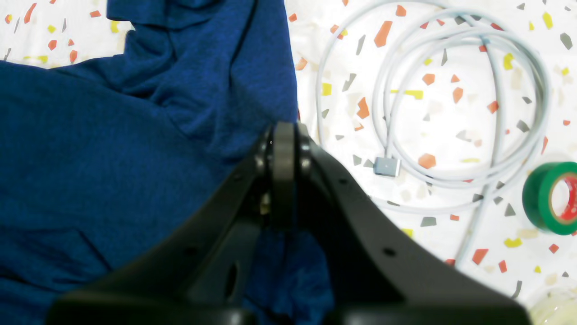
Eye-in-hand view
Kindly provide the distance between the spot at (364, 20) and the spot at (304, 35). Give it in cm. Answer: 4.7 centimetres
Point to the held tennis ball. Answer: not in frame
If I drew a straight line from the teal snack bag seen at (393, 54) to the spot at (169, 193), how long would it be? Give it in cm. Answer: not in view
